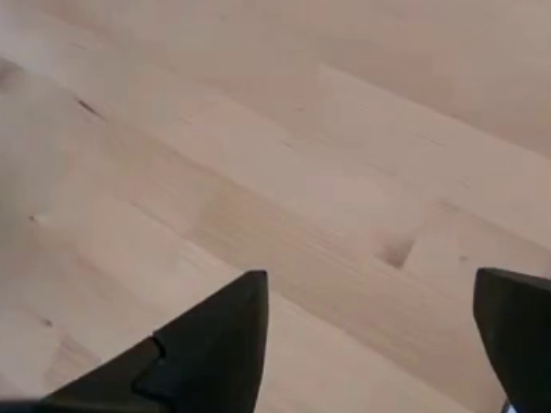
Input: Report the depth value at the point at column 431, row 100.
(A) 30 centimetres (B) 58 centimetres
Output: A
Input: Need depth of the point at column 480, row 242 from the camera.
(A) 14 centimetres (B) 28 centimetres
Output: B
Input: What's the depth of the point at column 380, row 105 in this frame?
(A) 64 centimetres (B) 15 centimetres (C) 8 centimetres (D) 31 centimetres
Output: D
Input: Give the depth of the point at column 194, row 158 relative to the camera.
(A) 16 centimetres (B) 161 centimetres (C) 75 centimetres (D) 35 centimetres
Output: D
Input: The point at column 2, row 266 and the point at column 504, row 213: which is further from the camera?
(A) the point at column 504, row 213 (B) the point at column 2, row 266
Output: B
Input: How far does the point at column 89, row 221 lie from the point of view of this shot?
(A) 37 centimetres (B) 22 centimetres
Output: A
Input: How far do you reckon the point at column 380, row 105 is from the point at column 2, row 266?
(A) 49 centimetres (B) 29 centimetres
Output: B
